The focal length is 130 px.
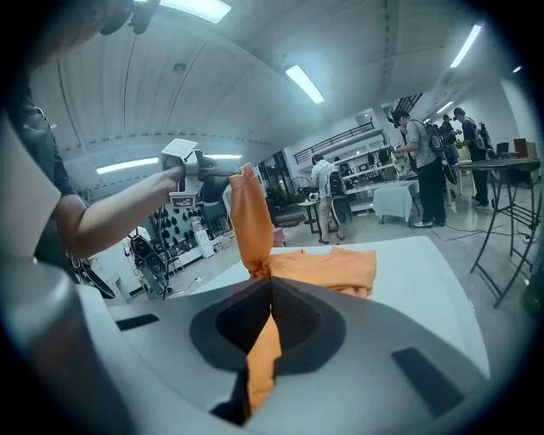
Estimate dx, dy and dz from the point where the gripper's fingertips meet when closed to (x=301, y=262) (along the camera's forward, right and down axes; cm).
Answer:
(33.8, 11.8, 12.3)

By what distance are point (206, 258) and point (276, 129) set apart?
4239 millimetres

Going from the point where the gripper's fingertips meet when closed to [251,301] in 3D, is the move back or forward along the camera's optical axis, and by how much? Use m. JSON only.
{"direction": "back", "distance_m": 0.020}

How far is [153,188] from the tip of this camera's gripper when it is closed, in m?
0.269

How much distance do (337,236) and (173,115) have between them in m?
3.513

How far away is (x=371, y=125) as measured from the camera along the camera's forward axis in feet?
19.110

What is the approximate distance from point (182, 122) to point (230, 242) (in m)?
3.613

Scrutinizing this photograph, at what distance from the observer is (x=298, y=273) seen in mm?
379

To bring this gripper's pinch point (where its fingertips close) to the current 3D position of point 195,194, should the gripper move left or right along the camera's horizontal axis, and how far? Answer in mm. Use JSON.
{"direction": "left", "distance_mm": 146}

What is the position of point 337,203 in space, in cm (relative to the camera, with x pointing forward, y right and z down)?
(178.1, 98.3, -16.8)

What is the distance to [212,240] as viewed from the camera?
4093 millimetres

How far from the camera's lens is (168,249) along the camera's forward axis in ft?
10.474

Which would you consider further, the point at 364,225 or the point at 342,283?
the point at 364,225

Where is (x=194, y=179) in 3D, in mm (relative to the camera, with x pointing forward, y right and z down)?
(246, -164, -75)

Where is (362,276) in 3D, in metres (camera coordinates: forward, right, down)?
(0.242, 0.211, 0.143)

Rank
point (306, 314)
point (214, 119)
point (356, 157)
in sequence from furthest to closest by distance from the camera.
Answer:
1. point (356, 157)
2. point (214, 119)
3. point (306, 314)

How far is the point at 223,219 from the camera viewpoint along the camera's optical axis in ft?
15.571

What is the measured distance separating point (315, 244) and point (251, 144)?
10.827ft

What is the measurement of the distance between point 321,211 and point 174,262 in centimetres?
391.2

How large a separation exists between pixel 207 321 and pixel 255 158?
4.955 metres

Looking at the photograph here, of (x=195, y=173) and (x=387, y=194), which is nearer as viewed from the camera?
(x=195, y=173)

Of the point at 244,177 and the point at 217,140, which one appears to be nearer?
the point at 244,177

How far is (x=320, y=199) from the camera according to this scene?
2.040m

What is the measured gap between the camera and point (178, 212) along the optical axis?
3667 millimetres

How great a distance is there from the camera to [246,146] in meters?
3.585

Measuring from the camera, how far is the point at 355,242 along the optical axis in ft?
5.860

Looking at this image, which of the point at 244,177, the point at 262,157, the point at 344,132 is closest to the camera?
the point at 244,177
